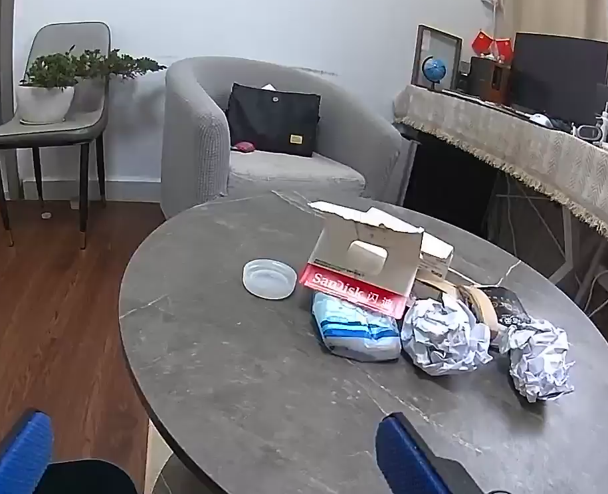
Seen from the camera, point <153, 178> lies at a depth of 1721 mm.
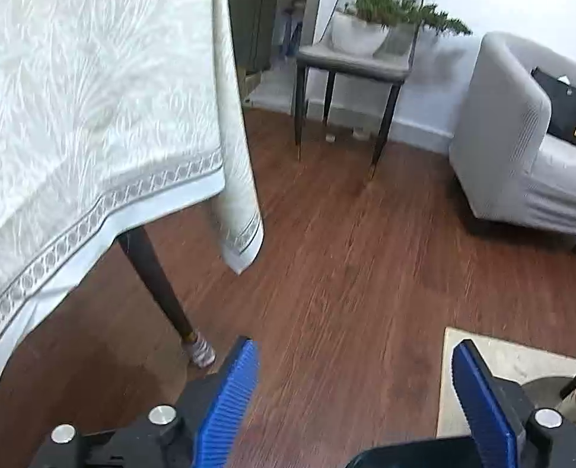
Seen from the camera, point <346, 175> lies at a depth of 1363 mm.
